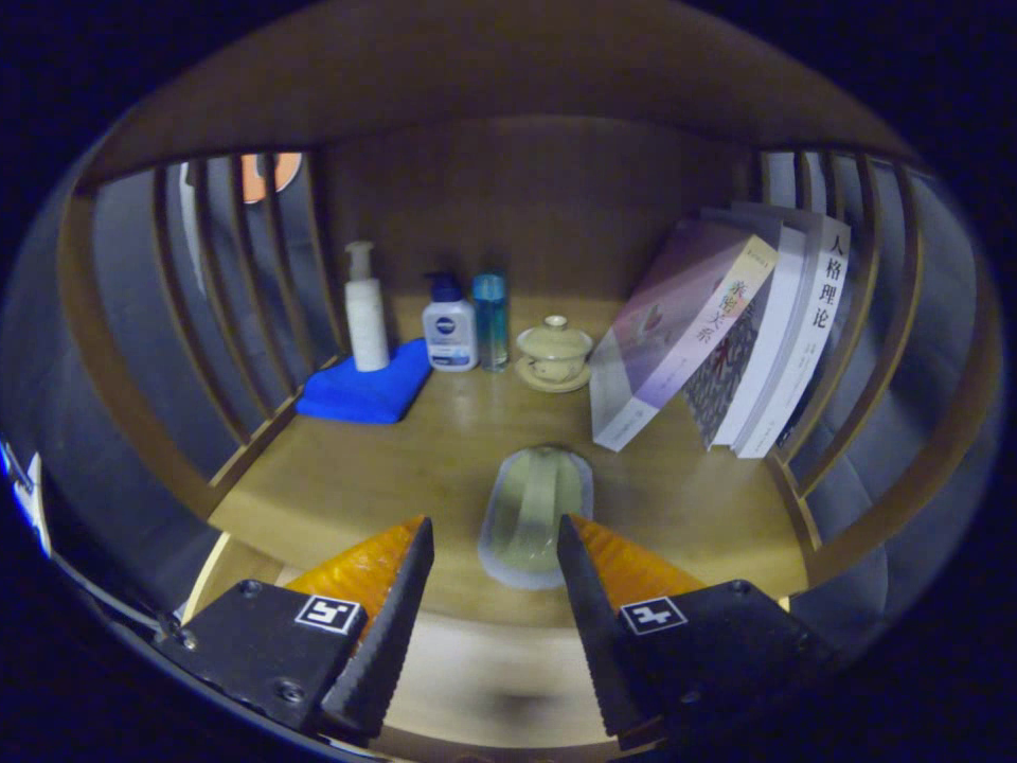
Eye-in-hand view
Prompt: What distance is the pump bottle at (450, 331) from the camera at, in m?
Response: 0.389 metres

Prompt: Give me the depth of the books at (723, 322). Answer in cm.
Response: 20.5 centimetres

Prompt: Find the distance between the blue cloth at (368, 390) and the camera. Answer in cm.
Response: 35.5 centimetres

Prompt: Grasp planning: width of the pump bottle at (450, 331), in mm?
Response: 62 millimetres

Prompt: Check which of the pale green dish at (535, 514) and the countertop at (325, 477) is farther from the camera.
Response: the countertop

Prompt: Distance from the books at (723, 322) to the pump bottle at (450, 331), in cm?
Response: 28.7 centimetres

